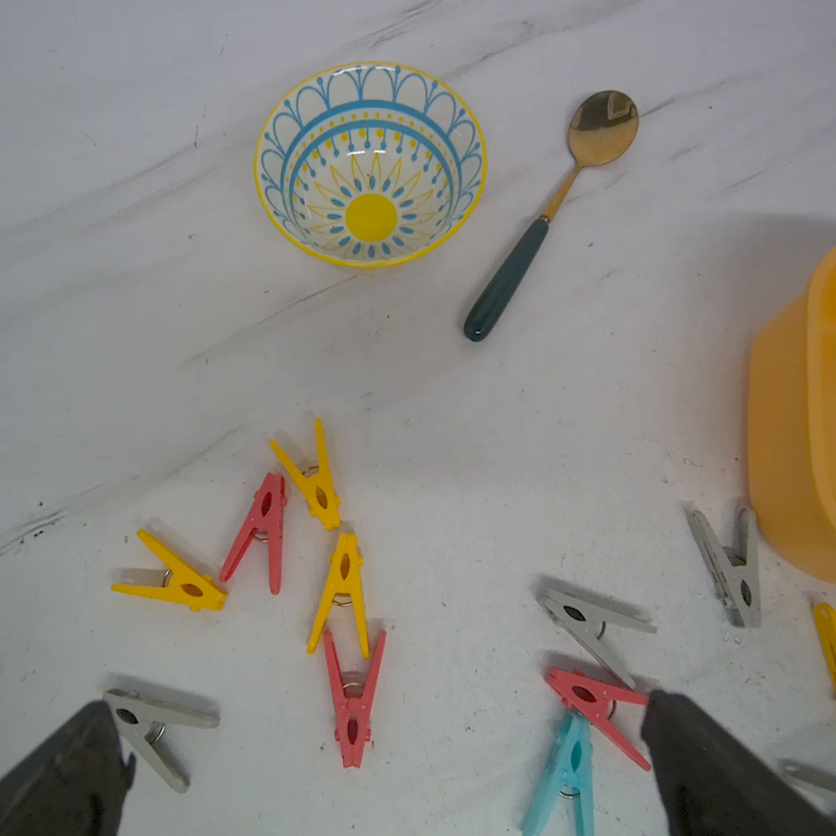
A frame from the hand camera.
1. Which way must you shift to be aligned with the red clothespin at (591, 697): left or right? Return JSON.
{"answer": "right"}
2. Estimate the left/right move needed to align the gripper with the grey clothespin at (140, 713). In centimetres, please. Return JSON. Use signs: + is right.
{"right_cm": -10.3}
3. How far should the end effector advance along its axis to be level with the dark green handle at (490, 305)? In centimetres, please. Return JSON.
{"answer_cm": 23.1}
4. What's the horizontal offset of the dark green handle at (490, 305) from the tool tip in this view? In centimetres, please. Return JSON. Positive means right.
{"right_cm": 7.1}
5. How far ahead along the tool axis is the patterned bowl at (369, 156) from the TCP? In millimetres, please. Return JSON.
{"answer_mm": 290}
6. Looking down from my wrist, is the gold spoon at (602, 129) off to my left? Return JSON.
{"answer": false}
